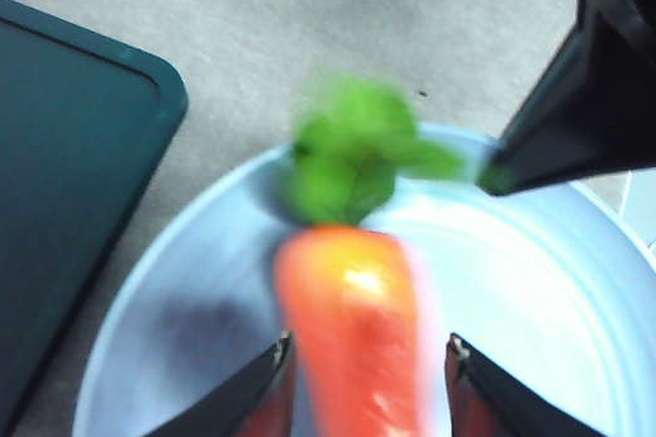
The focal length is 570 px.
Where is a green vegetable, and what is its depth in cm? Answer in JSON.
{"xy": [357, 138], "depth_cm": 21.0}
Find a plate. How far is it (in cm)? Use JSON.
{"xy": [537, 275], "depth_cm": 27.4}
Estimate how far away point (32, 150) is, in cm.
28.8
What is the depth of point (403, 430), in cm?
18.1
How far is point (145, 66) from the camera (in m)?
0.31
